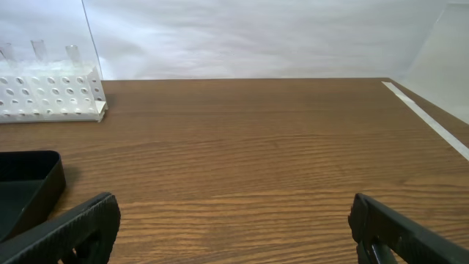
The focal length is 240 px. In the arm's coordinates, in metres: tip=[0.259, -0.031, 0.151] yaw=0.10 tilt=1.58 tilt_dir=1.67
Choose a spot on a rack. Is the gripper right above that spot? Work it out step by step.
Rack: pixel (50, 95)
Spot straight below the gripper: below the picture
Gap right in the picture ≈ -0.321 m
Gap up in the picture ≈ 0.278 m
Picture right, in the arm's axes = (cos(yaw), sin(yaw)) = (cos(0.10), sin(0.10)) = (0.995, 0.100)
Picture up, in the arm's axes = (-sin(yaw), cos(yaw)) = (-0.100, 0.995)
Move = gap right × picture right + gap up × picture up = -0.321 × (0.995, 0.100) + 0.278 × (-0.100, 0.995) = (-0.347, 0.245) m
Goal = tip + move = (0.259, -0.031) + (-0.347, 0.245) = (-0.088, 0.214) m
Distance to move = √((-0.347)² + 0.245²) = 0.425 m
Lined up (within 0.02 m)? 0.425 ≥ 0.02, so no
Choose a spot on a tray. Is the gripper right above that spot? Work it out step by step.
Tray: pixel (30, 180)
Spot straight below the gripper: below the picture
Gap right in the picture ≈ -0.266 m
Gap up in the picture ≈ 0.138 m
Picture right, in the arm's axes = (cos(yaw), sin(yaw)) = (cos(0.10), sin(0.10)) = (0.995, 0.100)
Picture up, in the arm's axes = (-sin(yaw), cos(yaw)) = (-0.100, 0.995)
Move = gap right × picture right + gap up × picture up = -0.266 × (0.995, 0.100) + 0.138 × (-0.100, 0.995) = (-0.278, 0.111) m
Goal = tip + move = (0.259, -0.031) + (-0.278, 0.111) = (-0.019, 0.080) m
Distance to move = √((-0.278)² + 0.111²) = 0.299 m
Lined up (within 0.02 m)? 0.299 ≥ 0.02, so no
